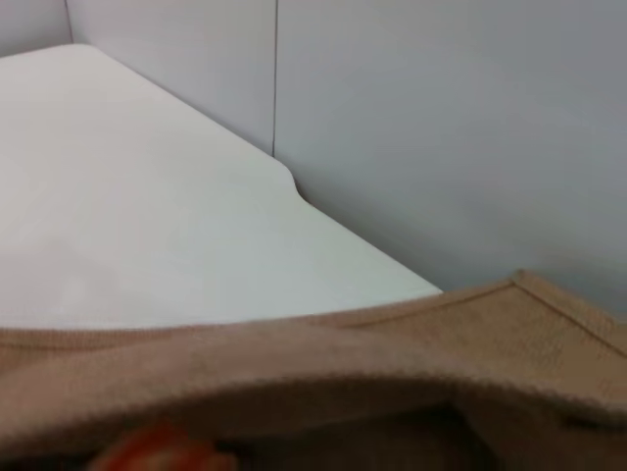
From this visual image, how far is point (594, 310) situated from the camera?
0.338 metres

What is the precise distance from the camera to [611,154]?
313 mm

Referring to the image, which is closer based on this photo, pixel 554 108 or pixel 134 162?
pixel 554 108

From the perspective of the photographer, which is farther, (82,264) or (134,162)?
(134,162)

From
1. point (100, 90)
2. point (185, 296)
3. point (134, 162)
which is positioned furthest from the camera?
point (100, 90)

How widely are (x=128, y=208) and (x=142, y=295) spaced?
0.348 feet

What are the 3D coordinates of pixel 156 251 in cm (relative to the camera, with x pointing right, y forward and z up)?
(-11.6, 42.0, -1.0)

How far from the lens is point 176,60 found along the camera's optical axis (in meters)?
0.609

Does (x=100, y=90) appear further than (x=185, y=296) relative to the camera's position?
Yes

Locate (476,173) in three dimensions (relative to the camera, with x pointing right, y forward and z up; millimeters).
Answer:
(99, 378, 40)

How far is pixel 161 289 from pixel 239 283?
0.166 ft

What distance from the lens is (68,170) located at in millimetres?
501

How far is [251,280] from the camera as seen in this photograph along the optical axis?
1.315 ft

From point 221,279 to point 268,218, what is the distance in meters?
0.081

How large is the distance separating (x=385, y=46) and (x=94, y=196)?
0.253 meters

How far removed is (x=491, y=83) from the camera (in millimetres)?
347

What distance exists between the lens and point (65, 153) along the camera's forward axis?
522mm

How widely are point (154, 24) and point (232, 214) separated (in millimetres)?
273

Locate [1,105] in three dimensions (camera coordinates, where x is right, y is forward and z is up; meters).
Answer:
(-0.313, 0.588, 0.129)

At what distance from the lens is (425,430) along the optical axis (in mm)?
314

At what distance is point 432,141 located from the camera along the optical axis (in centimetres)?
39.4

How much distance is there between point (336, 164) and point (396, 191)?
0.064m

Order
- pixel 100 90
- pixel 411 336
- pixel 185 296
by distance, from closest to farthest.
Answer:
pixel 411 336, pixel 185 296, pixel 100 90
